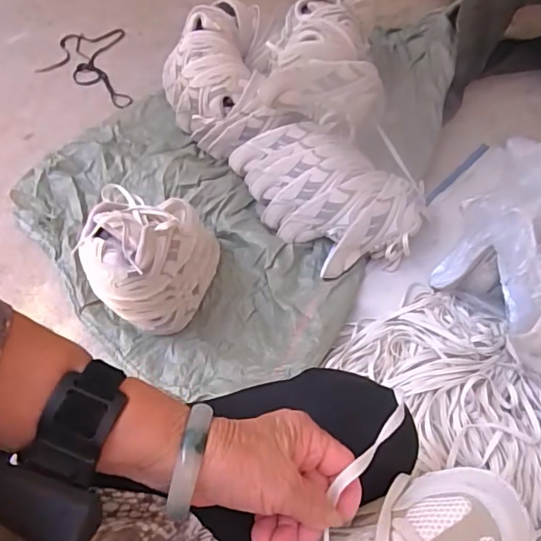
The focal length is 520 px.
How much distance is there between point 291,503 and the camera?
28.4 centimetres

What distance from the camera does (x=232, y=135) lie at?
1.020 metres

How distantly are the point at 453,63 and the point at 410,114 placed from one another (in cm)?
13.0

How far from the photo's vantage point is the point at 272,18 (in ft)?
3.854

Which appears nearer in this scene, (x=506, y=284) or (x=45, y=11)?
(x=506, y=284)

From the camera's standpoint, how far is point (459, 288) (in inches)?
31.67

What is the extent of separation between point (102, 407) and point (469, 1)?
3.499 ft

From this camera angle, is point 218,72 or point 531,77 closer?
point 218,72

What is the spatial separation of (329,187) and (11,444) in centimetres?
66.8

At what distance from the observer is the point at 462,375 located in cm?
67.9

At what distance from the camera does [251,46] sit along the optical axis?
1.162m

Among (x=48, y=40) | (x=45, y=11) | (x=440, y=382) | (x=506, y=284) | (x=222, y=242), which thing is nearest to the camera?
(x=440, y=382)

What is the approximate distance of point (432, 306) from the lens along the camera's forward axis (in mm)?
781

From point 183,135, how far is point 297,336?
1.914 feet

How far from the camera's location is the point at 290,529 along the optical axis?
1.024ft

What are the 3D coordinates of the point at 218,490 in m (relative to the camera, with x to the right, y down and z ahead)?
(-0.028, 0.120, 0.276)

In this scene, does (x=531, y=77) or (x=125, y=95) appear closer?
(x=531, y=77)

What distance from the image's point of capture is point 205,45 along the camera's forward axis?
1020 mm

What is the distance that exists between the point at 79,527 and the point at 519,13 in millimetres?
1208

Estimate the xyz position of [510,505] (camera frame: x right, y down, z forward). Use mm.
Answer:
(157, 154, 326)

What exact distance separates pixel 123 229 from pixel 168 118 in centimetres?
55.0

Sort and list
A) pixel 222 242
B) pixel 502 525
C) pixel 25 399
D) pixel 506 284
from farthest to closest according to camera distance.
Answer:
pixel 222 242
pixel 506 284
pixel 502 525
pixel 25 399

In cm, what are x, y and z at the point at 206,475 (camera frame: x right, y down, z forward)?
(-3.5, 11.1, 27.5)
